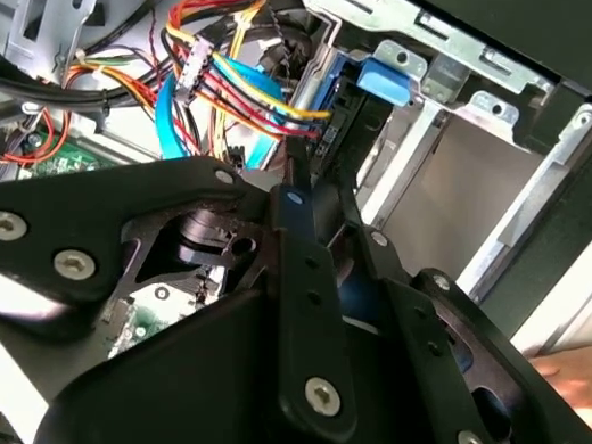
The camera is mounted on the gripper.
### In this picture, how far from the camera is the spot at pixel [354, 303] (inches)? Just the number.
4.4

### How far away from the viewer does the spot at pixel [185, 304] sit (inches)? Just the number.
14.0

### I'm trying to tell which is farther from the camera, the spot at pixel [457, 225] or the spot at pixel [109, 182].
spot at pixel [457, 225]

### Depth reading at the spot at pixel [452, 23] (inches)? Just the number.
5.2

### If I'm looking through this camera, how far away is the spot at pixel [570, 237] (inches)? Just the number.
6.0

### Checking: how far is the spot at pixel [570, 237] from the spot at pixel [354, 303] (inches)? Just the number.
3.4

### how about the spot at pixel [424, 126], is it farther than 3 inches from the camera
yep

